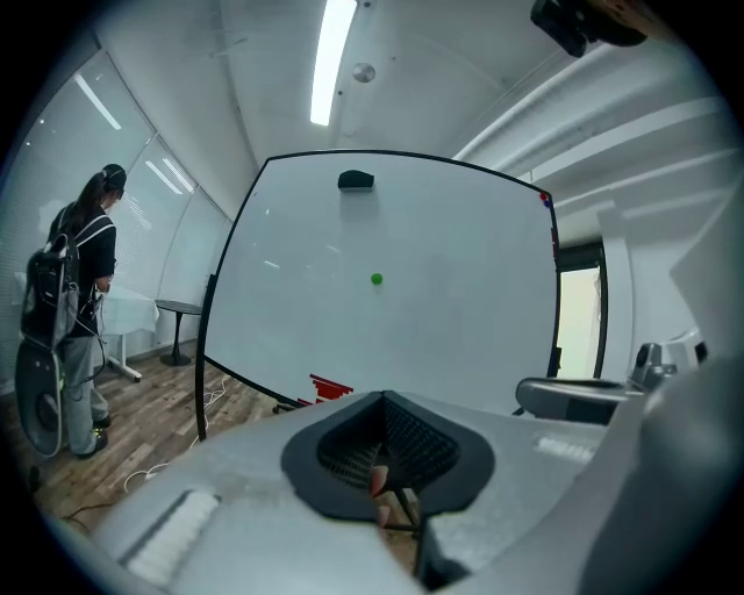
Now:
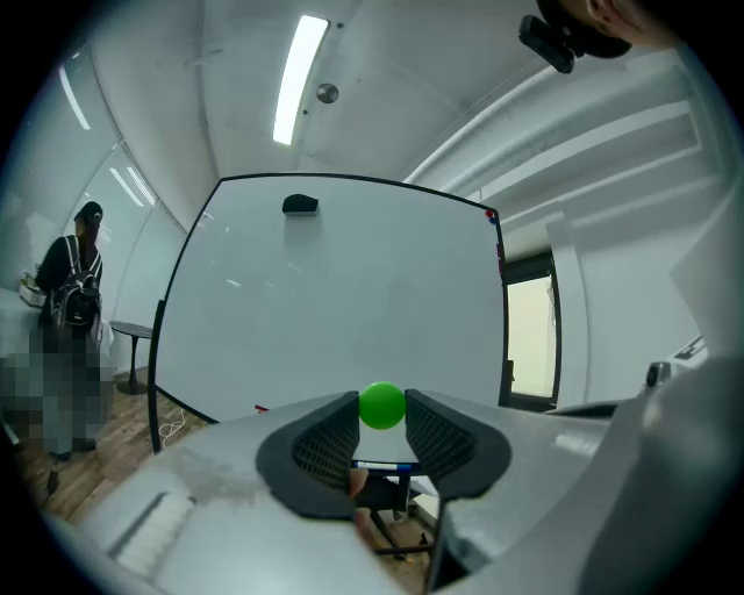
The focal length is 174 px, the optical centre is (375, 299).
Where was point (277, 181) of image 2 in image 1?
[329, 158]
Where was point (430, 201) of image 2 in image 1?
[483, 180]
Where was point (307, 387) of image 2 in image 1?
[362, 359]
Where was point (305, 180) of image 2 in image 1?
[357, 157]
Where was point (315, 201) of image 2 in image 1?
[371, 177]
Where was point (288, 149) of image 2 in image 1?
[326, 130]
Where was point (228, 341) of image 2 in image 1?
[283, 313]
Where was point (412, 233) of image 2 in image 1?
[468, 212]
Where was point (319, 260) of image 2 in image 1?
[376, 236]
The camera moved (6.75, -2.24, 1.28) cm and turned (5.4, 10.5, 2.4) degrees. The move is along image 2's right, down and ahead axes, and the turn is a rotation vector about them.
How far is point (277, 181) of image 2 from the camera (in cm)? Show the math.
Match in image 1: (329, 158)
Lens distortion: too large to triangulate
Estimated depth: about 54.2 cm
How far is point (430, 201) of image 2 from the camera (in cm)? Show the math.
Match in image 1: (483, 180)
Lens distortion: too large to triangulate
Estimated depth: about 55.8 cm
